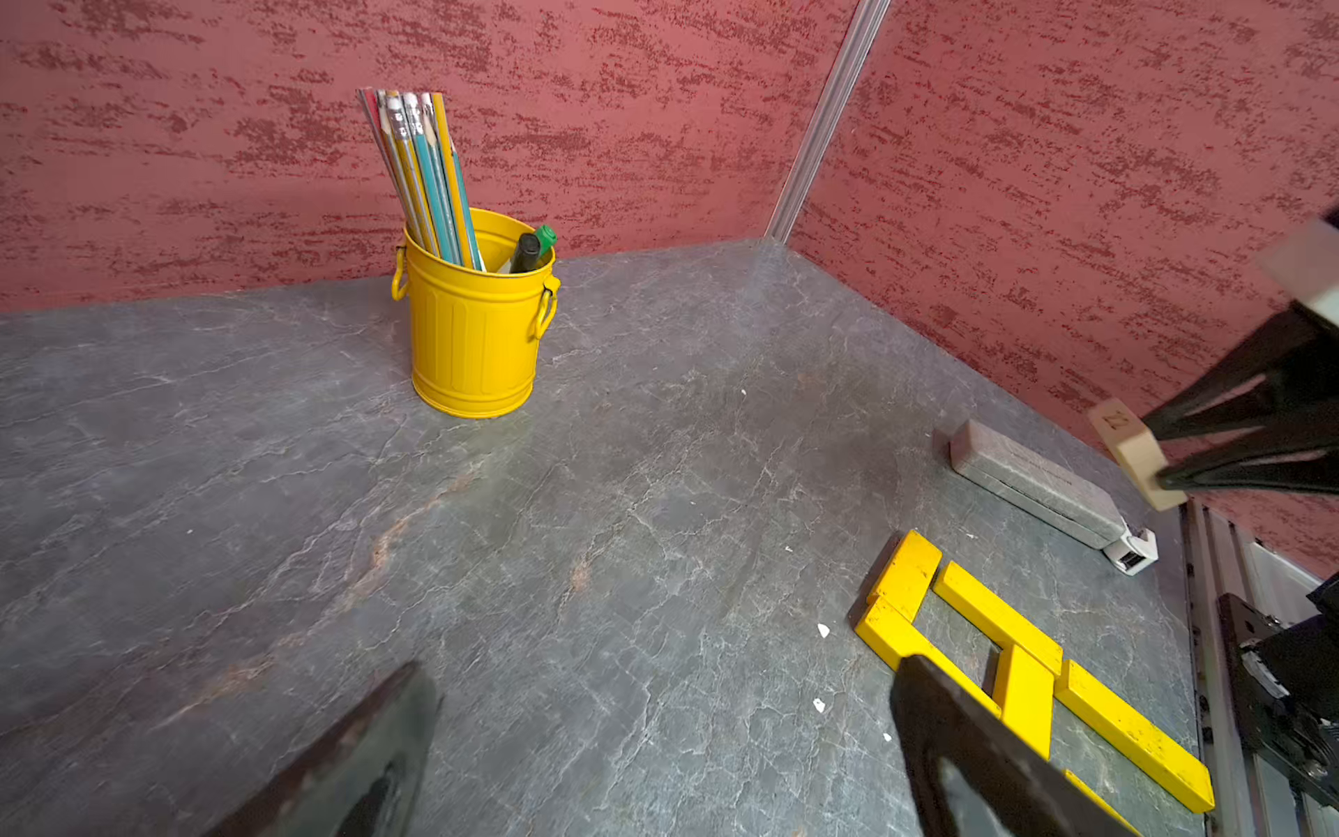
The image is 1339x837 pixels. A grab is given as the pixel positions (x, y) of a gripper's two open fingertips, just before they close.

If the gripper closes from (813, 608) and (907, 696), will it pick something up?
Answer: No

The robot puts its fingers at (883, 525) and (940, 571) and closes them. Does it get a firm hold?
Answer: No

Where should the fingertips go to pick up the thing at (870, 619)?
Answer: [[865, 566], [930, 616]]

